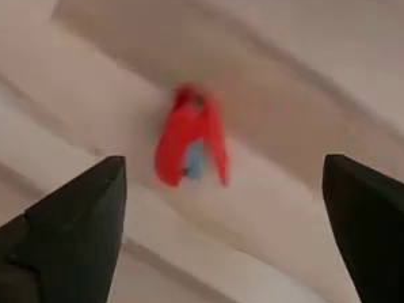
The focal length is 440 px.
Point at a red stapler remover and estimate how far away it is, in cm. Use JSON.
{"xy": [191, 136], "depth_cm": 17.5}
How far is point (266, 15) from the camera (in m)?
0.15
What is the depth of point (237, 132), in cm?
17.7
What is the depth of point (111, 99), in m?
0.18
